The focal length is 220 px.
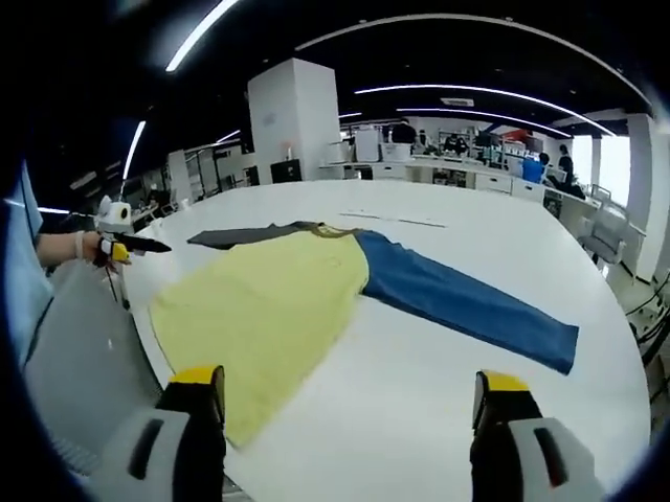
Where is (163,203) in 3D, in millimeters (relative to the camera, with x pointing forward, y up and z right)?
(3725, 1536, -4310)

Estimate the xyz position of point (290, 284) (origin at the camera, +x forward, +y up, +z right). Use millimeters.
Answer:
(324, -25, -84)

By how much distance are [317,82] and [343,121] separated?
3.23 m

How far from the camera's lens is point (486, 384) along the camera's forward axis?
75 millimetres

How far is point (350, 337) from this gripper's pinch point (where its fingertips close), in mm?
107

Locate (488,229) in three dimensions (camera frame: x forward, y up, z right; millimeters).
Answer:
(465, 97, 354)

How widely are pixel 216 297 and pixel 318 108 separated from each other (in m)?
3.23

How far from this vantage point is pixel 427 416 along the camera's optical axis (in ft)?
0.47

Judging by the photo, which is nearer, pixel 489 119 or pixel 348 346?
pixel 348 346

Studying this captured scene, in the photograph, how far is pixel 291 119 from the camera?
2367 millimetres

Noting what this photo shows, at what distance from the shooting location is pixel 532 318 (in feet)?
0.68

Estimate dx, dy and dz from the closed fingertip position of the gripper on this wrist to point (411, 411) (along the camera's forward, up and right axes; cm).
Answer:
(2.2, -6.4, 4.3)

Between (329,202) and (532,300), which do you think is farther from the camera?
(329,202)

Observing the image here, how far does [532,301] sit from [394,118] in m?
6.55

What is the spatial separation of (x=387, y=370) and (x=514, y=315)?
0.595 feet

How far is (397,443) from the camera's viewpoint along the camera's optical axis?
0.13 meters

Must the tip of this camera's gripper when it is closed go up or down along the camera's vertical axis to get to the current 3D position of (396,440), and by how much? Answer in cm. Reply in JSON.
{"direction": "down", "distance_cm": 7.8}

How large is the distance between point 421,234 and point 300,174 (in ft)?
8.48

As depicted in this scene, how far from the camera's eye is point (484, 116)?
4.25 meters

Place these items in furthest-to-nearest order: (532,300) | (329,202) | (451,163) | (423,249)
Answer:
(451,163) > (329,202) > (423,249) > (532,300)

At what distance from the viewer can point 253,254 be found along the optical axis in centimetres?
43.0

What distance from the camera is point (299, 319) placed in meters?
0.26

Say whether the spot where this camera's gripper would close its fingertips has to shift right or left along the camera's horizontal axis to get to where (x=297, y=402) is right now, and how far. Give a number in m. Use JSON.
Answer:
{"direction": "left", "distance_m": 0.054}

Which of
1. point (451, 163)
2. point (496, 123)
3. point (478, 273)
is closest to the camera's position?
point (478, 273)

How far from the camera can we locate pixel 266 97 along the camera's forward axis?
2319 mm

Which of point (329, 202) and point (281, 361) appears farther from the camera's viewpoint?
point (329, 202)

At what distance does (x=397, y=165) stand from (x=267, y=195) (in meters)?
1.62
